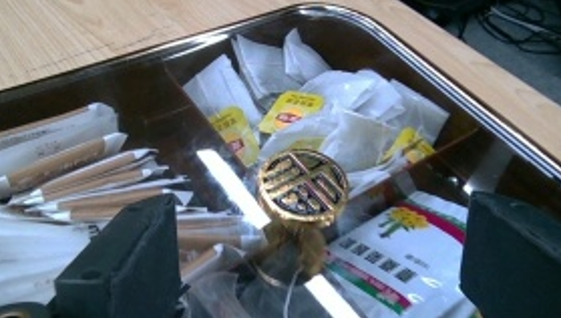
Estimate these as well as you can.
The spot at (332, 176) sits sixteen centimetres from the camera.
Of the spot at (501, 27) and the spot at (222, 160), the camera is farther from the spot at (501, 27).
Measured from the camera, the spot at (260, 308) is fifteen centimetres away.
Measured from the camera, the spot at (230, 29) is twenty-five centimetres away.
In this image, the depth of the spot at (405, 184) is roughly twenty-two centimetres.
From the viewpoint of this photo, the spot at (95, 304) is six centimetres away.
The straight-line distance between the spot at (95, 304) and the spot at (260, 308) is ten centimetres.
